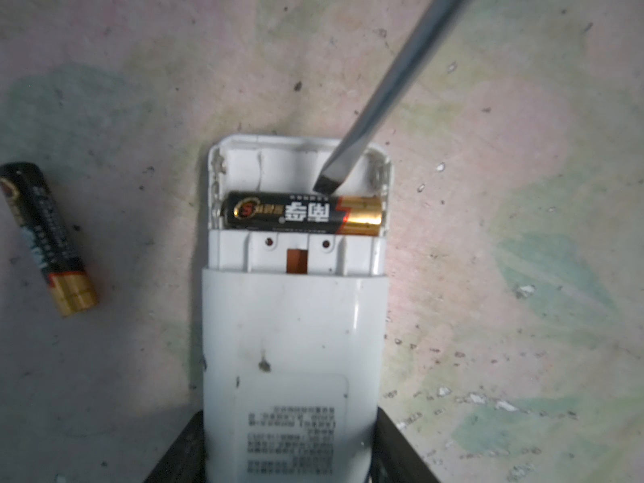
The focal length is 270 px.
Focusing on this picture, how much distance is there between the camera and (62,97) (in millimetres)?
75

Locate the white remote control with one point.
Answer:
(292, 335)

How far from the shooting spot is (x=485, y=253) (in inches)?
3.96

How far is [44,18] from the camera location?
0.073 metres

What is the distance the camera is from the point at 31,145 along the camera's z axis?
2.92 inches

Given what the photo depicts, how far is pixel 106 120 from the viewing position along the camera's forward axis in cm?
7.7

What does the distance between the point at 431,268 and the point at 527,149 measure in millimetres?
46

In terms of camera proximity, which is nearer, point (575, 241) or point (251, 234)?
point (251, 234)

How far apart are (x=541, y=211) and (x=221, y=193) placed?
0.348ft

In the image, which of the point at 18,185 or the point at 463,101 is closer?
the point at 18,185

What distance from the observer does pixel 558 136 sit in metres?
0.102

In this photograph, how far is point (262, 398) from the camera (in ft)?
0.234

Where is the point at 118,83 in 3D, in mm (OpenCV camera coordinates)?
(-61, -45, 78)

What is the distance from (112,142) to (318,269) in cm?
7.3

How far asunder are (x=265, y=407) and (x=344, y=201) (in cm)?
5.8

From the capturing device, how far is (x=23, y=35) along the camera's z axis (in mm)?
72

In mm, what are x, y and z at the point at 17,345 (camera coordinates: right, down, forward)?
(-103, 32, 76)
